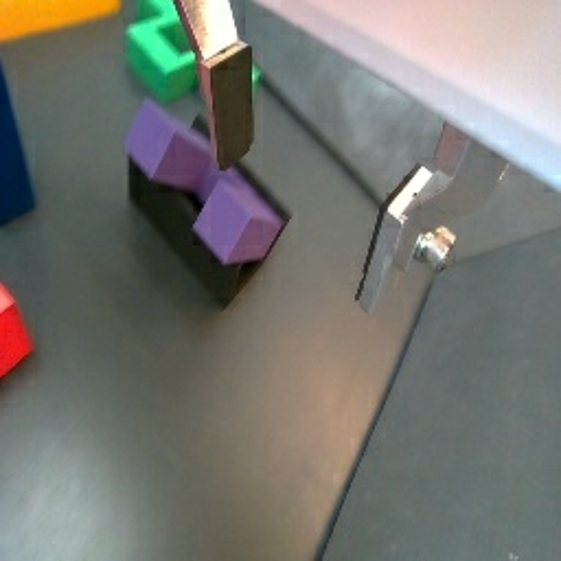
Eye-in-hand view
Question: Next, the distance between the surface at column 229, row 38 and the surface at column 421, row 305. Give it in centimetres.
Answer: 32.1 centimetres

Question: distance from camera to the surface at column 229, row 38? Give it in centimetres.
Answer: 14.2 centimetres

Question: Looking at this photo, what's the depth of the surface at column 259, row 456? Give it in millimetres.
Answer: 257 millimetres

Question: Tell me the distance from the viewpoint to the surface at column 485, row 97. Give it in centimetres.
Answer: 6.1 centimetres

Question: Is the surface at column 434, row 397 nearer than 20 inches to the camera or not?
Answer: yes

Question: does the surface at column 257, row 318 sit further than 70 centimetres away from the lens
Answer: no

